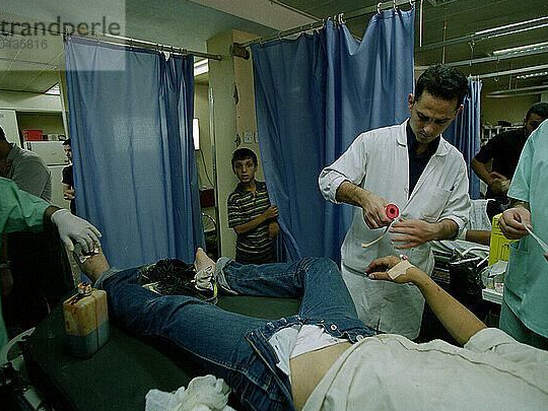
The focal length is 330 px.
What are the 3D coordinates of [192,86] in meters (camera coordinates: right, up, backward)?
(-0.63, 0.92, -2.53)

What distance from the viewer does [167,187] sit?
7.99ft

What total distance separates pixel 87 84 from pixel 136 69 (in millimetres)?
347

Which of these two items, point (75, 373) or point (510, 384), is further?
point (75, 373)

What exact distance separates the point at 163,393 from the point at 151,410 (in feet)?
0.17

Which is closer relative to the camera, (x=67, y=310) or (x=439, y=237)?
(x=67, y=310)

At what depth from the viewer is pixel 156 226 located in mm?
2416

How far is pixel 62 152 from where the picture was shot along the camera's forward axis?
17.5 ft

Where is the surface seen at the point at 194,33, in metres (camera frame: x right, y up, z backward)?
(-0.69, 1.49, -2.84)

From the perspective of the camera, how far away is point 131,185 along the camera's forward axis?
2.25 m

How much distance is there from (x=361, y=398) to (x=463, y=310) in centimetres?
44

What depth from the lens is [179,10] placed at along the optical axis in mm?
2365

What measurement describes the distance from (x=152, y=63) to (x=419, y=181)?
76.0 inches

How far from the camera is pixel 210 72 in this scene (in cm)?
295

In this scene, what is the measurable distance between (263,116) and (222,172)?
0.80m

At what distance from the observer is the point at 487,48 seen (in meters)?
4.10

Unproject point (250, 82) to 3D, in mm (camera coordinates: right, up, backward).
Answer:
(-209, 1079, -2872)

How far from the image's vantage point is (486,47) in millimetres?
4042

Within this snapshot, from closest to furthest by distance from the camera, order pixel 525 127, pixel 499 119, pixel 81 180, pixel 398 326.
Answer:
pixel 398 326
pixel 81 180
pixel 525 127
pixel 499 119

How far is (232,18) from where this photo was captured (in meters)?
2.51

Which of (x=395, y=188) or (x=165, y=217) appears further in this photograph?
(x=165, y=217)

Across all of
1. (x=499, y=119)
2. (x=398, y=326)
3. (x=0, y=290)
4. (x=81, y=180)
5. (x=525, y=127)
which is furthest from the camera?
(x=499, y=119)

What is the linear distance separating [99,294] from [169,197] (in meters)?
1.38
